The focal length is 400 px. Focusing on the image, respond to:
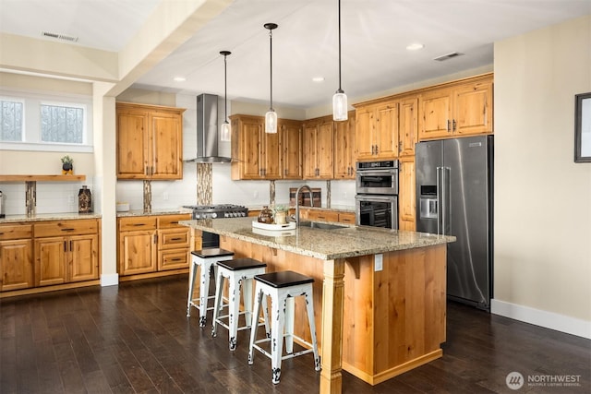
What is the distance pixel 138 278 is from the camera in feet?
18.2

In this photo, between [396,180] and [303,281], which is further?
[396,180]

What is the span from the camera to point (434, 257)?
305 centimetres

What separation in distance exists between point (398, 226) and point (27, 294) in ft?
15.0

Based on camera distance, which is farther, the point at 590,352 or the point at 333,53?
the point at 333,53

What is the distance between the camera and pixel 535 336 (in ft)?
11.3

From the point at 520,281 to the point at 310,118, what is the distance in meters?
4.75

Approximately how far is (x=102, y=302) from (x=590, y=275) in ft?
15.7

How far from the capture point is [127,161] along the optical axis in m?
5.73

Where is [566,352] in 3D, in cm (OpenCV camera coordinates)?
(209, 120, 312)

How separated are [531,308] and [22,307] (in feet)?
16.9

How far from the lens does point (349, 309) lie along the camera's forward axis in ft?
9.22

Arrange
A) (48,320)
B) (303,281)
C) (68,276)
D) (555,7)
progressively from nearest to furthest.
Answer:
1. (303,281)
2. (555,7)
3. (48,320)
4. (68,276)

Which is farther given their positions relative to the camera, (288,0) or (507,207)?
(507,207)

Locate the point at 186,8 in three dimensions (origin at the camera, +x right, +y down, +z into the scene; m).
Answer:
(-0.74, -1.27, 2.72)

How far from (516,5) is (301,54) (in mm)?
2066

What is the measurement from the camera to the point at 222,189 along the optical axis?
693 cm

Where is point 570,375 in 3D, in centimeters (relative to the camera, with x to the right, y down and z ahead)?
(188, 122, 276)

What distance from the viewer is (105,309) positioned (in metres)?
4.24

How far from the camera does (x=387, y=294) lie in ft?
8.95

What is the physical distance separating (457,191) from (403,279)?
1.92 metres

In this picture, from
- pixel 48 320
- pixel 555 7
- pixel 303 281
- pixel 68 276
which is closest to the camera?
pixel 303 281

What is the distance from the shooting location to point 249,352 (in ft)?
9.62
